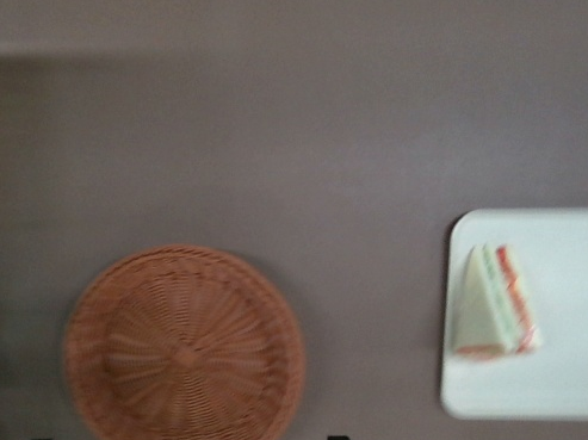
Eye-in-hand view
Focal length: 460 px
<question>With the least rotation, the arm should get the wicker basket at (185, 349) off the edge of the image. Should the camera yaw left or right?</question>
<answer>Right.</answer>
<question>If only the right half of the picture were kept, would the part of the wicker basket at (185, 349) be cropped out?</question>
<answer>Yes.</answer>
